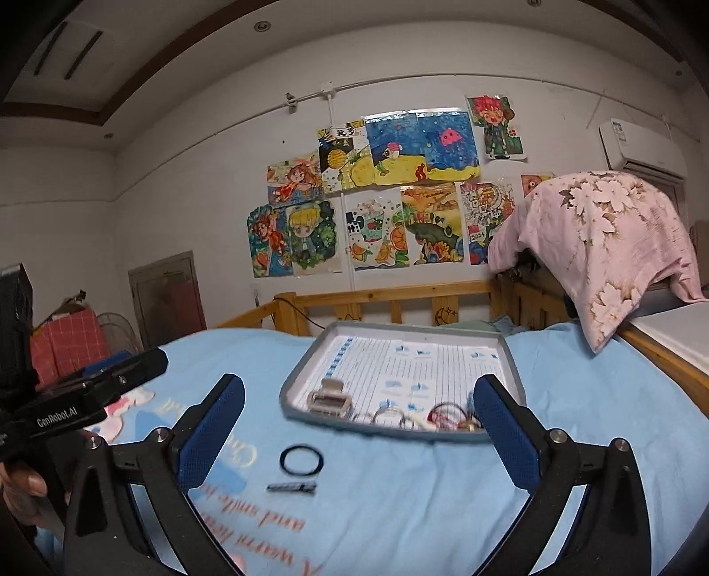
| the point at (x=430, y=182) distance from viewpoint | 1130 millimetres |
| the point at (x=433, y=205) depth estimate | 1151 millimetres |
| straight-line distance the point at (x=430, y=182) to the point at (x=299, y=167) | 647 millimetres |
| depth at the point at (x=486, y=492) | 207 millimetres |
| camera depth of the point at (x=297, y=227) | 1313 millimetres |
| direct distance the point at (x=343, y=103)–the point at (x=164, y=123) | 1485 millimetres |
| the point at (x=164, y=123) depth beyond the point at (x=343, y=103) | 254 millimetres |
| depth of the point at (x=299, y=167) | 1248 millimetres |
